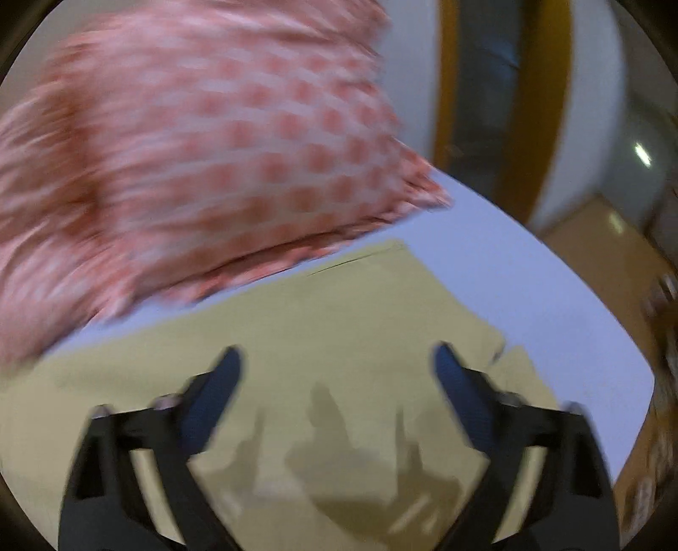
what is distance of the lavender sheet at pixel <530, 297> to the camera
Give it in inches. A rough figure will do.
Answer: ~9 inches
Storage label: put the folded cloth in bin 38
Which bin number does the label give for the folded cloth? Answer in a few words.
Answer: Bin 38
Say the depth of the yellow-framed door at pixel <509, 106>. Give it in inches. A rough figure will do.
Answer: ~38 inches
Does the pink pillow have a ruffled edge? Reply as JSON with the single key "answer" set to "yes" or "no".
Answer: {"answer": "yes"}
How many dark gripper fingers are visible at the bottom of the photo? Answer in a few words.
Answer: Two fingers
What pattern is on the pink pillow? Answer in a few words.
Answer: Polka dots
